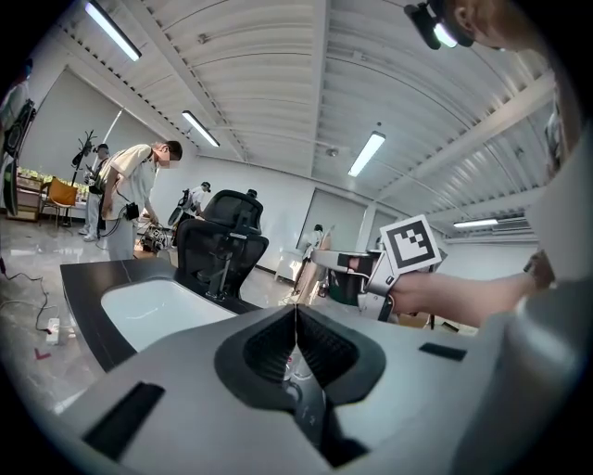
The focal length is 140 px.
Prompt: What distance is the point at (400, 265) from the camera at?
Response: 0.15 m

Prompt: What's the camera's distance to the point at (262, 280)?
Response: 2.92 m

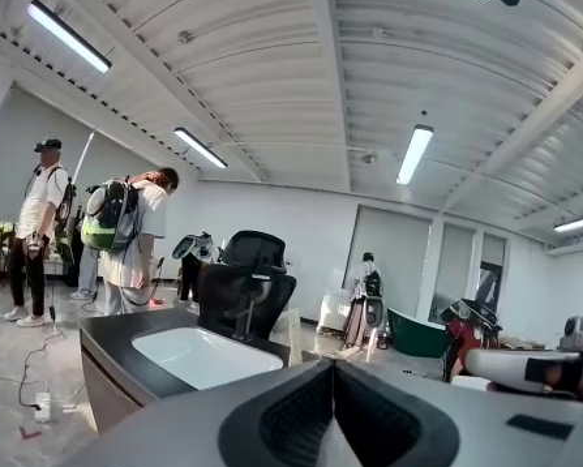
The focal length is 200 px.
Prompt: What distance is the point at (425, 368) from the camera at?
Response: 1.92 m

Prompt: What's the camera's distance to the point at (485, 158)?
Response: 1.73 m

